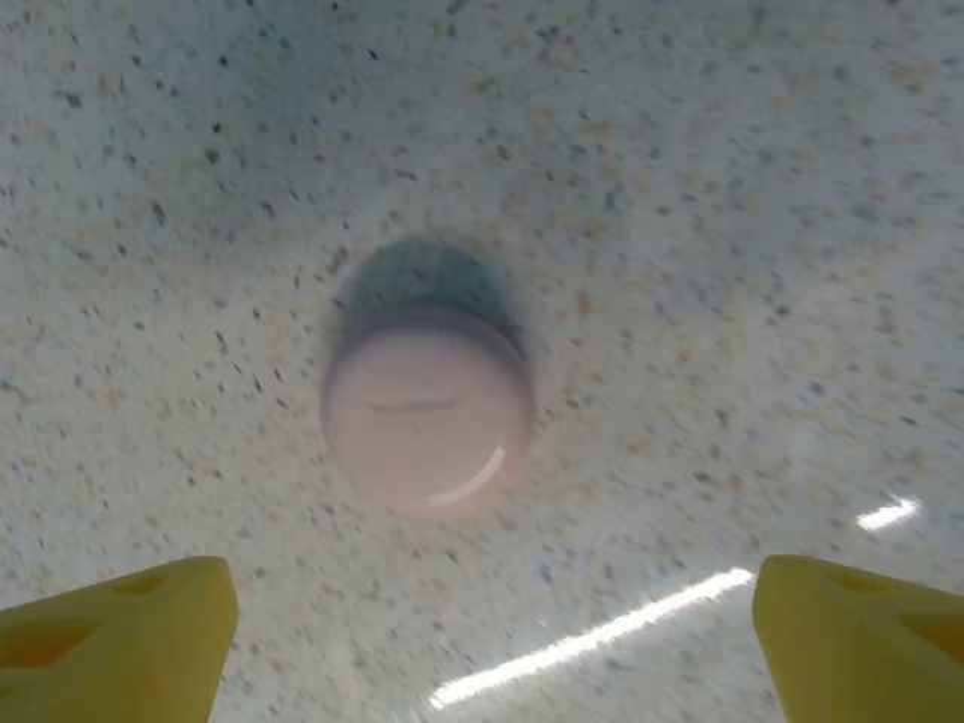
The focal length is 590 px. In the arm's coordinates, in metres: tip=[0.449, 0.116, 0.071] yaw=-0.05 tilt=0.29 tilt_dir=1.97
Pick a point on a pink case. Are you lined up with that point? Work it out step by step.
Pink case: pixel (428, 410)
Going straight down, the gripper lands at: (515, 483)
Error right in the picture ≈ -0.018 m
Error up in the picture ≈ 0.018 m
Picture right, in the arm's axes = (cos(yaw), sin(yaw)) = (cos(-0.05), sin(-0.05)) = (0.999, -0.050)
Picture up, in the arm's axes = (-sin(yaw), cos(yaw)) = (0.050, 0.999)
Move = error right × picture right + error up × picture up = -0.018 × (0.999, -0.050) + 0.018 × (0.050, 0.999) = (-0.017, 0.019) m
New position = tip + move = (0.449, 0.116) + (-0.017, 0.019) = (0.432, 0.135) m
Distance to move = √((-0.017)² + 0.019²) = 0.025 m
Lined up (within 0.02 m)? 0.025 ≥ 0.02, so no
